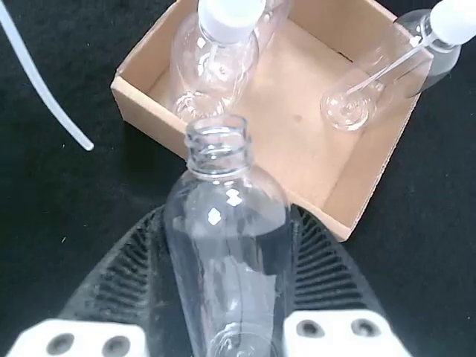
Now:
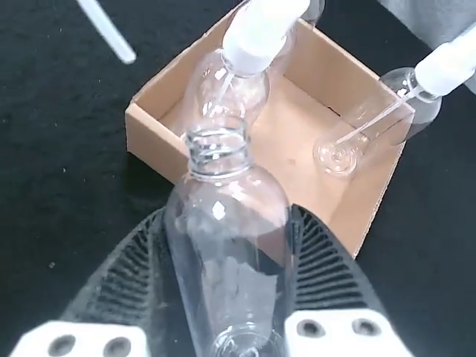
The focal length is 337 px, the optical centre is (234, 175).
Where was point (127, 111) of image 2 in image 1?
[113, 86]
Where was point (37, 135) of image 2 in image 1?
[33, 111]
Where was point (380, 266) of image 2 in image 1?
[389, 222]
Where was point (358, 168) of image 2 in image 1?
[369, 120]
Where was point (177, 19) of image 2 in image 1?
out of view
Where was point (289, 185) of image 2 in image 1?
[294, 144]
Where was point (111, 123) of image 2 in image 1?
[105, 91]
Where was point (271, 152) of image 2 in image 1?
[274, 109]
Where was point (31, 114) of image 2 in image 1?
[24, 88]
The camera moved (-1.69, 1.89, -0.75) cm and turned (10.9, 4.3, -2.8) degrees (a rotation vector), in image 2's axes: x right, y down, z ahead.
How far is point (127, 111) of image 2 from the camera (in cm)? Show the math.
In image 1: (113, 86)
Lens distortion: small
With the camera's turn undone = (113, 86) rotated by (-10.9, -4.3, 2.8) degrees = (91, 144)
Disparity in x = 91 - 127 = -36 px
Pixels from centre = 91 - 234 = -143 px
Depth = (focal length × move right - pixels from centre × move ahead) / disparity = (337 × (-1.69) - (-143) × (-0.75)) / (-36) = (-569.53 - 107.25) / (-36) = -676.78 / (-36) = 18.8 cm
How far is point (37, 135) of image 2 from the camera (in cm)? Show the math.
In image 1: (33, 111)
Lens distortion: small
With the camera's turn undone = (33, 111) rotated by (-10.9, -4.3, 2.8) degrees = (4, 164)
Disparity in x = 4 - 37 = -33 px
Pixels from centre = 4 - 234 = -230 px
Depth = (focal length × move right - pixels from centre × move ahead) / disparity = (337 × (-1.69) - (-230) × (-0.75)) / (-33) = (-569.53 - 172.5) / (-33) = -742.03 / (-33) = 22.5 cm
